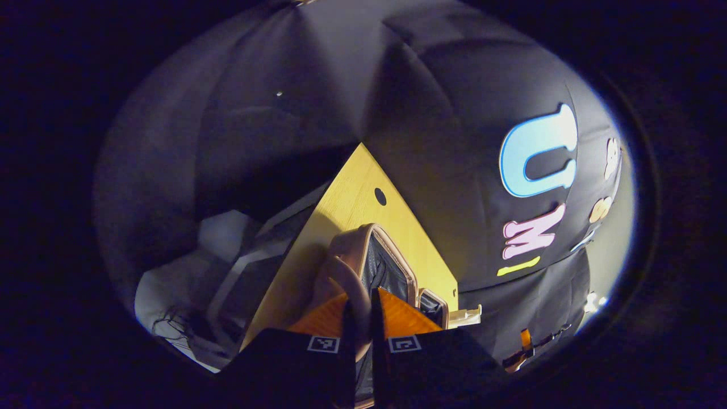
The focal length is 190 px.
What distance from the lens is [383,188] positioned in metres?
0.547

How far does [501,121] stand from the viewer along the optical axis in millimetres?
280

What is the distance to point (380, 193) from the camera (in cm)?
52.1

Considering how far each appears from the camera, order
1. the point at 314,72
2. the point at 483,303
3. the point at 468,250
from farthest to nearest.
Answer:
the point at 483,303
the point at 468,250
the point at 314,72

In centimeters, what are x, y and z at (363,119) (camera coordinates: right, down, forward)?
(0.0, -28.7, 46.0)

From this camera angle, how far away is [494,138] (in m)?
0.324

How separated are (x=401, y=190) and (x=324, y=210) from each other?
36.6cm

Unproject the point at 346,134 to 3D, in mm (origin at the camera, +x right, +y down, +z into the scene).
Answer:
(-52, -255, 511)

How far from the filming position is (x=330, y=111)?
40.7 cm

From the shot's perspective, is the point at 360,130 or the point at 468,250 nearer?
the point at 360,130

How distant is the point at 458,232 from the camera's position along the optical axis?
0.663 meters

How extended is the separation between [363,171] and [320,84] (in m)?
0.285

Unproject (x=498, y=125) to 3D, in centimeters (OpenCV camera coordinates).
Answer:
(31.4, -21.8, 29.2)

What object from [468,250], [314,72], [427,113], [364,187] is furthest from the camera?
[468,250]

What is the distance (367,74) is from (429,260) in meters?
0.754

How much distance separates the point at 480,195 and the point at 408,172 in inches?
9.70

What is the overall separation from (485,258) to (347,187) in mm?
800

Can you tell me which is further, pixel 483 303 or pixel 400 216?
pixel 483 303

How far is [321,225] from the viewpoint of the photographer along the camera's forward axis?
0.983ft

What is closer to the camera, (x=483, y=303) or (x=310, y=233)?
(x=310, y=233)

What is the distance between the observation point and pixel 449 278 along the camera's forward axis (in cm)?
89.2

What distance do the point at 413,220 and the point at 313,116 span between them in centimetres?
52.2

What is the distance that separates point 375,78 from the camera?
0.327m
